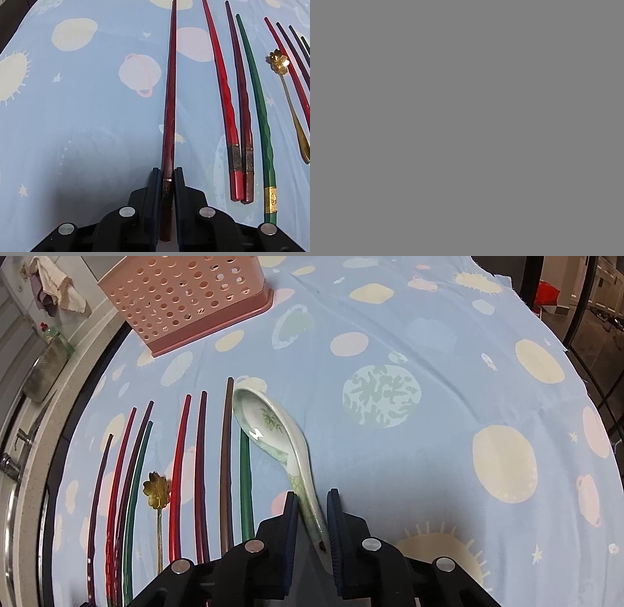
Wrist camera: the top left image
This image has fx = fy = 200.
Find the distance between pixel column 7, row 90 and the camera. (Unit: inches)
5.8 inches.
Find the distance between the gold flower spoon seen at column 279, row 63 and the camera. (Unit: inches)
6.5 inches.
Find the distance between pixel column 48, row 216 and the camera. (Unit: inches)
4.3 inches.
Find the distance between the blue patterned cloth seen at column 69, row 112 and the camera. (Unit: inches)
5.5 inches.
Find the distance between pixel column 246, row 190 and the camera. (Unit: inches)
4.8 inches.
